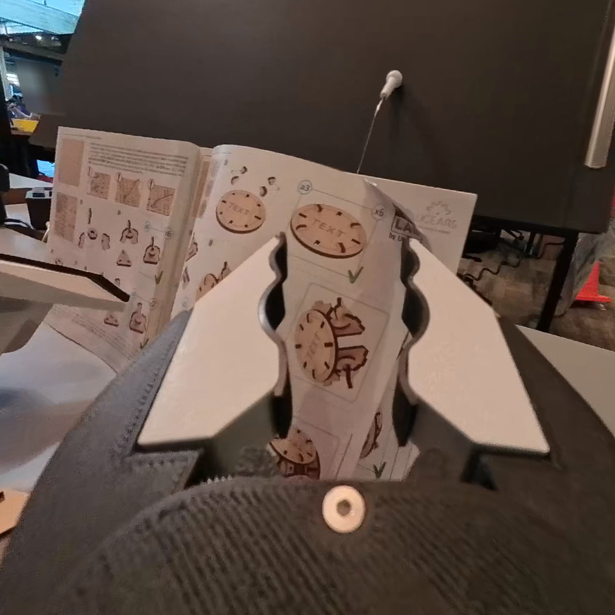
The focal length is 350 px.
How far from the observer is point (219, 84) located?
259 millimetres

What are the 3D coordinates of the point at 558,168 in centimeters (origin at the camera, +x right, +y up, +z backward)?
(13.6, 7.5, -16.4)

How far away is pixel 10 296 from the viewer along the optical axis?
0.617ft

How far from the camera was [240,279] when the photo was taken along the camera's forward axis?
0.354ft

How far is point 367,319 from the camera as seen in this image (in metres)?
0.17

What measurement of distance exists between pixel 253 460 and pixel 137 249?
0.768 feet

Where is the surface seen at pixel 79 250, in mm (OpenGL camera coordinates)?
(-183, 50, -304)

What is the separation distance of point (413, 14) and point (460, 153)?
10.2 cm

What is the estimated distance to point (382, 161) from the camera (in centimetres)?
20.6

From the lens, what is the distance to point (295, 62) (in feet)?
0.76

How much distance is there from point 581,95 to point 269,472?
23.1 centimetres

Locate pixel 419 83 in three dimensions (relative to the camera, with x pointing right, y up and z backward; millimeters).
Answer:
(71, 141, -195)

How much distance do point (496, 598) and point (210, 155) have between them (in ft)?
0.79

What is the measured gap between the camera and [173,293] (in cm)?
24.7

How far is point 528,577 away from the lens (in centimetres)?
4.5

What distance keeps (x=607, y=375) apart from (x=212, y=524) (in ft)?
1.24

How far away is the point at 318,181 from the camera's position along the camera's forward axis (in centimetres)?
19.3

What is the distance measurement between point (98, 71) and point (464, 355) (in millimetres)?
396
